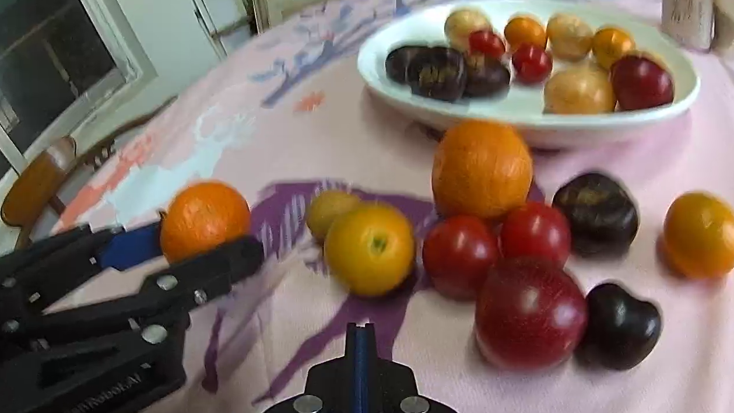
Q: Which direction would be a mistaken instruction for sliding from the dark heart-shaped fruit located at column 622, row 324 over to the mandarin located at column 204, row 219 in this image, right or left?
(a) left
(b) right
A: (b) right
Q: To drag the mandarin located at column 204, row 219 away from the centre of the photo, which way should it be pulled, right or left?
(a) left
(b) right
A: (a) left
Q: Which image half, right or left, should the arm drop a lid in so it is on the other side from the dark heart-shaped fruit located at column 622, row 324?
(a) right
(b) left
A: (b) left
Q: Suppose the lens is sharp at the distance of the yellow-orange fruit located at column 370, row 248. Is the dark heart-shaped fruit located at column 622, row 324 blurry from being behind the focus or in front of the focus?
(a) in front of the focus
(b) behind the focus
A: (a) in front of the focus
